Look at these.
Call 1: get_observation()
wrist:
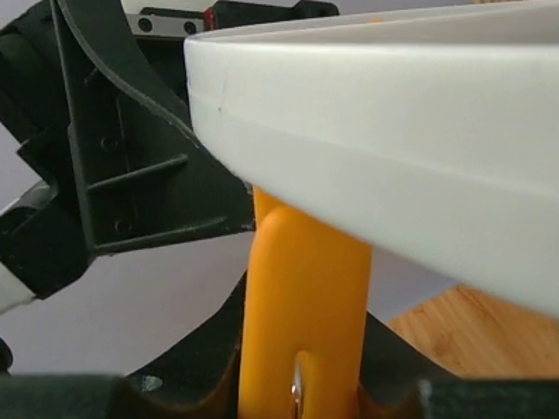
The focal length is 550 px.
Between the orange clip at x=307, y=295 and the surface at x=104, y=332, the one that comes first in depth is the orange clip at x=307, y=295.
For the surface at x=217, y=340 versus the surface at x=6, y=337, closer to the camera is the surface at x=217, y=340.
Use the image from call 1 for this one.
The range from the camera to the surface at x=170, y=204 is eighteen centimetres.
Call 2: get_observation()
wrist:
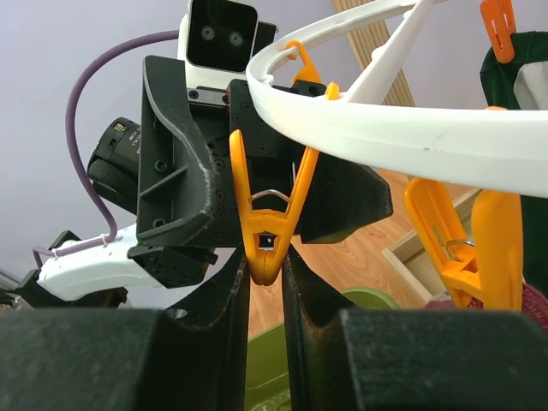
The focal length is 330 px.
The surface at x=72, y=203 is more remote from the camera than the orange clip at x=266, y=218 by sixty-five centimetres.
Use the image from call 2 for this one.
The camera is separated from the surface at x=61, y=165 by seventy-three centimetres.
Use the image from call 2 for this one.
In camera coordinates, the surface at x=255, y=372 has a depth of fifty-six centimetres.
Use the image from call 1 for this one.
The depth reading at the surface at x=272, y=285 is eight centimetres.
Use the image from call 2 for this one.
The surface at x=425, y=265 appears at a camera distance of sixty-one centimetres.
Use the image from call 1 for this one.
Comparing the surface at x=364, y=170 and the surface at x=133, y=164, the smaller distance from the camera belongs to the surface at x=364, y=170.
